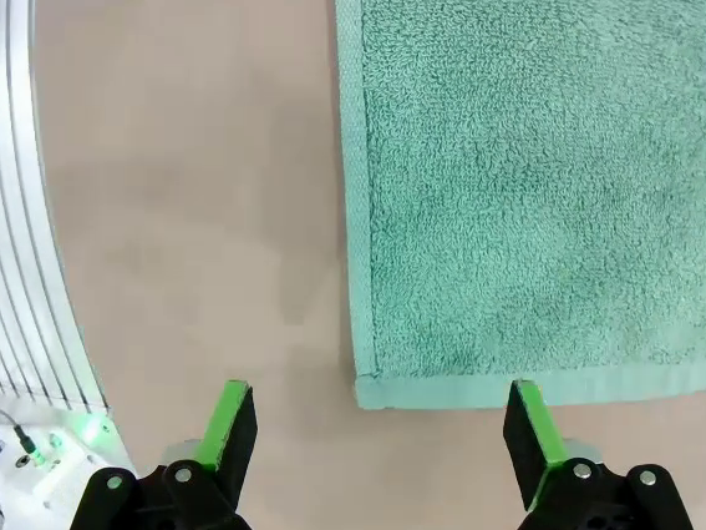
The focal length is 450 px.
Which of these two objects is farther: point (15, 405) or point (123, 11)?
point (15, 405)

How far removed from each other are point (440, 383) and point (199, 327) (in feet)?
0.32

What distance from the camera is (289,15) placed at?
0.414 feet

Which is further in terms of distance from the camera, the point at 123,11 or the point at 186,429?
the point at 186,429

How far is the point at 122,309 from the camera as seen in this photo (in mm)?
172

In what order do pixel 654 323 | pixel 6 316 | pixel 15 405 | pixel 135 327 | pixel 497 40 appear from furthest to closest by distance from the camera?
pixel 15 405
pixel 6 316
pixel 135 327
pixel 654 323
pixel 497 40

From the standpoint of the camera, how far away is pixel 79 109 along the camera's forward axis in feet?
0.47

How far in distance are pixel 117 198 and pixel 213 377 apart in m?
0.08

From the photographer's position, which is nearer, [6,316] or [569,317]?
[569,317]

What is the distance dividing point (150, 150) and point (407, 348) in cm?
11.8

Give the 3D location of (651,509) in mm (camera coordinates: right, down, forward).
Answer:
(63, 51, 70)

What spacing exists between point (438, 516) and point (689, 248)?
6.70 inches

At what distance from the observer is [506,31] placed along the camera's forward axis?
121 millimetres

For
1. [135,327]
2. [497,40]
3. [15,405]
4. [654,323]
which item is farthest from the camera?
[15,405]

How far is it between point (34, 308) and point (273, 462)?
0.32 meters

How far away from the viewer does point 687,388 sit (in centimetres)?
16.0

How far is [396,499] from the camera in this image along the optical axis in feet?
0.65

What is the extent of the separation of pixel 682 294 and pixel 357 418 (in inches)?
5.64

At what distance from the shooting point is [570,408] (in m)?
0.17

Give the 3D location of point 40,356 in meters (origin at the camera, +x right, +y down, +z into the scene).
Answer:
(-0.319, 0.090, 0.375)

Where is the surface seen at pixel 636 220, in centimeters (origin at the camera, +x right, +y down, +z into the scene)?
(10.0, -1.6, 13.7)

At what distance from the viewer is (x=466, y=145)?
136 mm

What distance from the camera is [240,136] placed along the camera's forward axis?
0.14 m
